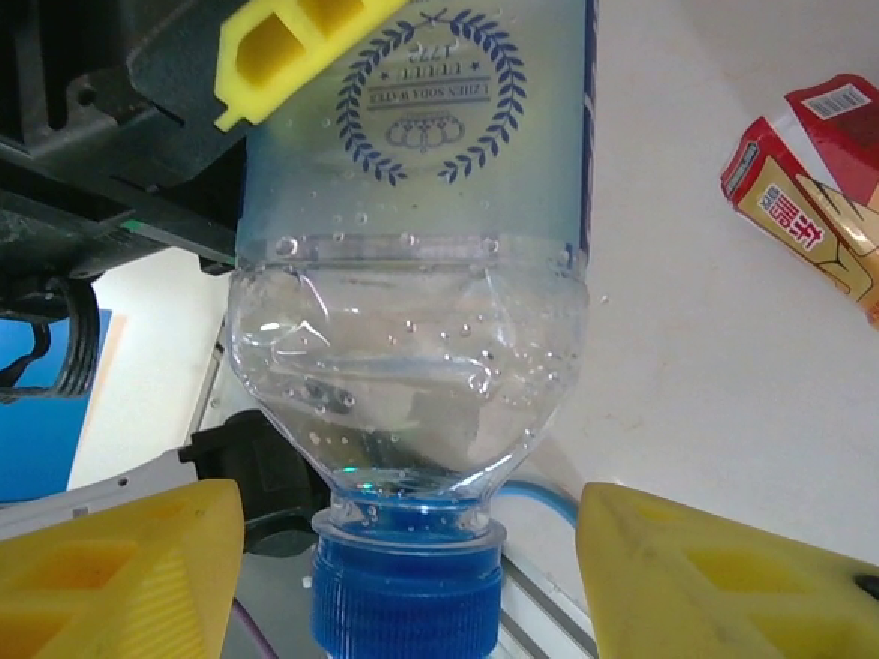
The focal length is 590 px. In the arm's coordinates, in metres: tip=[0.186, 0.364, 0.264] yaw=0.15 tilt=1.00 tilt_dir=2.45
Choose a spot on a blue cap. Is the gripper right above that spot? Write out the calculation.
Blue cap: pixel (390, 602)
Spot straight below the gripper: (811, 457)
Gap right in the picture ≈ 0.003 m
Gap up in the picture ≈ -0.012 m
Picture right, in the arm's axes = (cos(yaw), sin(yaw)) = (cos(0.15), sin(0.15)) = (0.989, 0.149)
Picture up, in the arm's axes = (-sin(yaw), cos(yaw)) = (-0.149, 0.989)
Move = gap right × picture right + gap up × picture up = 0.003 × (0.989, 0.149) + (-0.012) × (-0.149, 0.989) = (0.005, -0.011) m
Target = tip + move = (0.186, 0.364) + (0.005, -0.011) = (0.191, 0.353) m
Length of the move = √(0.005² + (-0.011)²) = 0.012 m
Lined up (within 0.02 m)? 0.012 < 0.02, so yes
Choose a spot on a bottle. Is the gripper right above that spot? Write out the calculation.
Bottle: pixel (410, 299)
Spot straight below the gripper: (811, 457)
Gap right in the picture ≈ 0.009 m, ignoring height (the point only appears left of the landing spot because of the viewpoint)
Gap up in the picture ≈ 0.032 m
Picture right, in the arm's axes = (cos(yaw), sin(yaw)) = (cos(0.15), sin(0.15)) = (0.989, 0.149)
Picture up, in the arm's axes = (-sin(yaw), cos(yaw)) = (-0.149, 0.989)
Move = gap right × picture right + gap up × picture up = 0.009 × (0.989, 0.149) + 0.032 × (-0.149, 0.989) = (0.004, 0.033) m
Target = tip + move = (0.186, 0.364) + (0.004, 0.033) = (0.190, 0.397) m
Length of the move = √(0.004² + 0.033²) = 0.033 m
Lined up (within 0.02 m)? 0.033 ≥ 0.02, so no
